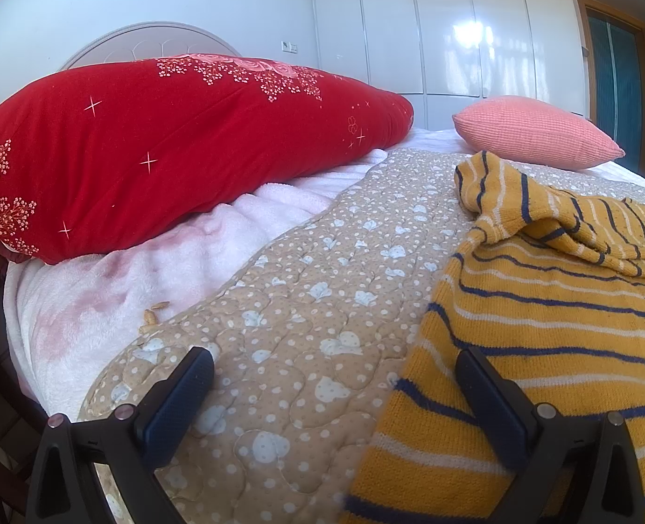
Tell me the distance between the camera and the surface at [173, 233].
roughly 312 mm
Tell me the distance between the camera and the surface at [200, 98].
roughly 268 mm
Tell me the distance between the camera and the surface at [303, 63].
roughly 1801 mm
